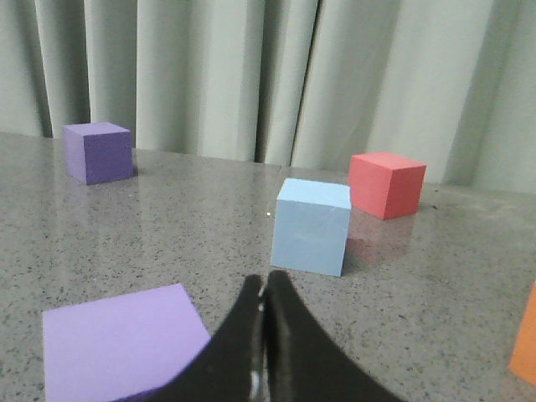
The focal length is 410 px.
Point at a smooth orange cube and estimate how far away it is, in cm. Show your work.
Position in the image: (383, 179)
Edges: (349, 178), (420, 193)
Apparent size = √((420 - 349)² + (193 - 178)²) = 73 px
Physical size ≈ 8.4 cm
Depth = focal length × physical size / apparent size = 410 × 8.4 / 73 = 47.2 cm
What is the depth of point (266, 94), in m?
0.638
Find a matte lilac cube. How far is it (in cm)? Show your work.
Position in the image: (97, 148)
Edges: (64, 155), (131, 150)
Apparent size = √((131 - 64)² + (155 - 150)²) = 67 px
Physical size ≈ 8.2 cm
Depth = focal length × physical size / apparent size = 410 × 8.2 / 67 = 50.2 cm
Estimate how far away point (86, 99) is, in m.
0.699
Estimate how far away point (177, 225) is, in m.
0.409
